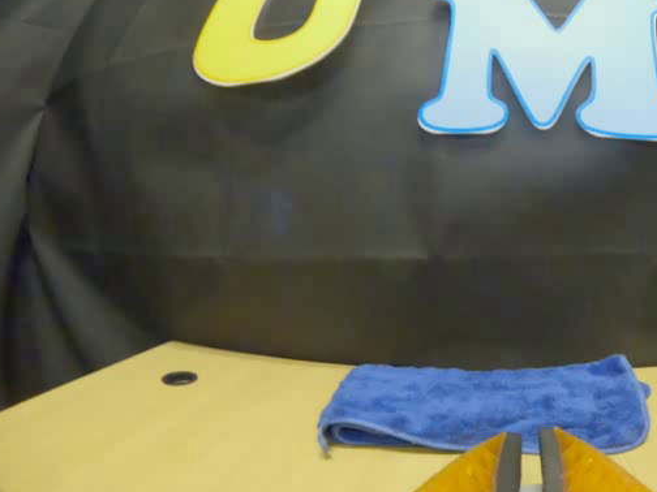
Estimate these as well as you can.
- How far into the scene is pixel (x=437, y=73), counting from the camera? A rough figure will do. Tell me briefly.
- About 566 mm from the camera.
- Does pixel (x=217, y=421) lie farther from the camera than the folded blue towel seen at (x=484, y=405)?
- Yes.
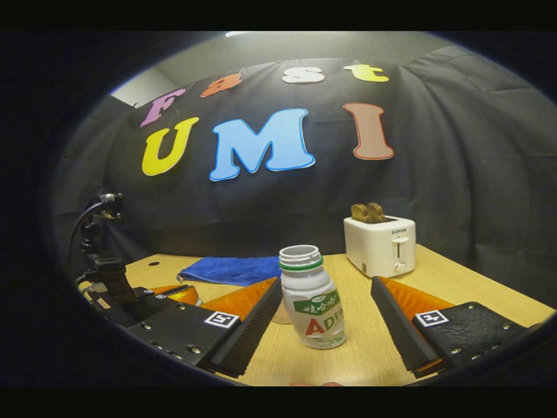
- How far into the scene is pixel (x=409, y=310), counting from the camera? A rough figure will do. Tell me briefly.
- About 71 mm from the camera.
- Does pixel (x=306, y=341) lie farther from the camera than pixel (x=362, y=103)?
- No.
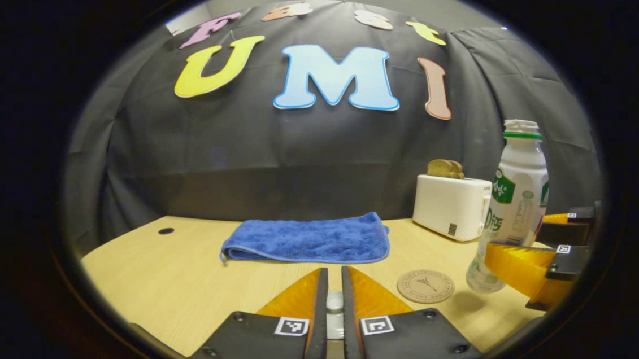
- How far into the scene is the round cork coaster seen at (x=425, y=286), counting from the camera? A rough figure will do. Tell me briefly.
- About 194 mm from the camera.
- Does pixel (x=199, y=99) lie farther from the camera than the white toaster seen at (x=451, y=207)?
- Yes.
